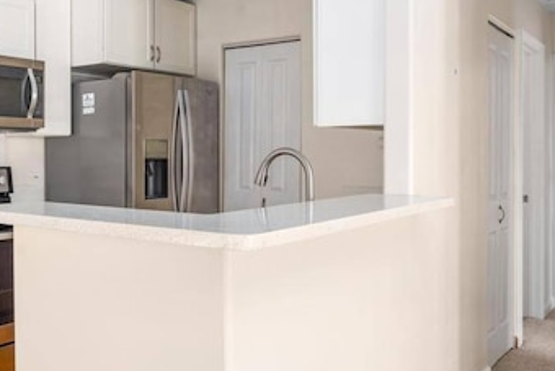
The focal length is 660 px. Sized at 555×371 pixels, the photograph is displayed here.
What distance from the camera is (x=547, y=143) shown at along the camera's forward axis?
5.28 m

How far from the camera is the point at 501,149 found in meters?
4.19

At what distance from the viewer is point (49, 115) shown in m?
3.85

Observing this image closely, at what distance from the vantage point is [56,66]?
12.7 feet

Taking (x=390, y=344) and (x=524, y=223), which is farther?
(x=524, y=223)

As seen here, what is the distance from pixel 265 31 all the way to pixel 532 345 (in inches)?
103

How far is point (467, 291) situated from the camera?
3337 millimetres

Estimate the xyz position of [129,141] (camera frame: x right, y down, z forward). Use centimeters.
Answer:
(-88, -26, 384)

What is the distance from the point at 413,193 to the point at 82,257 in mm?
1431

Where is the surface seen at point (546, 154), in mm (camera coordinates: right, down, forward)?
(2009, -241, 5264)

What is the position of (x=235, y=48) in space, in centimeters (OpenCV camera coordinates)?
(-29, -96, 456)

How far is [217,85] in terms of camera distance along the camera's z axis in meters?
4.53

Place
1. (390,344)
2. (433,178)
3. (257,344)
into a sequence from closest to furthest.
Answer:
1. (257,344)
2. (390,344)
3. (433,178)

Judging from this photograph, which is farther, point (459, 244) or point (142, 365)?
point (459, 244)

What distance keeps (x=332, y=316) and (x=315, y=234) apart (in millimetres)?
535

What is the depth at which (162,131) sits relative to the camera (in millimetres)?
4047

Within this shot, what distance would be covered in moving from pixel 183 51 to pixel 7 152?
4.62ft

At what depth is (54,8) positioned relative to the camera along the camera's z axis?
3.86 meters

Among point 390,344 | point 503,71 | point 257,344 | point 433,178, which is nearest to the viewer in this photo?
point 257,344

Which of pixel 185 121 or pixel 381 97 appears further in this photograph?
pixel 185 121

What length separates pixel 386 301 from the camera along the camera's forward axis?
7.67ft

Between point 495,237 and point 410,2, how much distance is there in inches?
75.7

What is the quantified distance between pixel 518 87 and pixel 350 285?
9.01 ft
